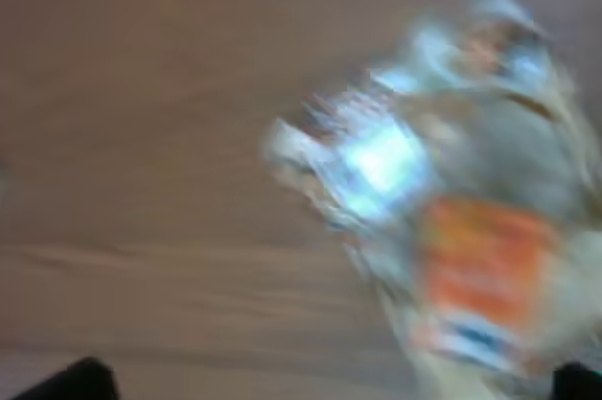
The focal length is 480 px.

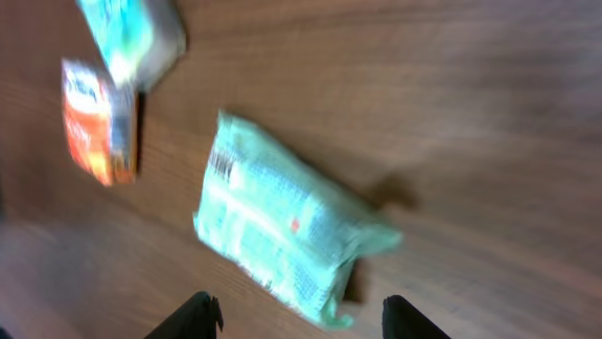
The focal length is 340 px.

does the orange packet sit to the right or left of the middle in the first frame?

Right.

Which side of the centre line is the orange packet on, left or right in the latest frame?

Left.

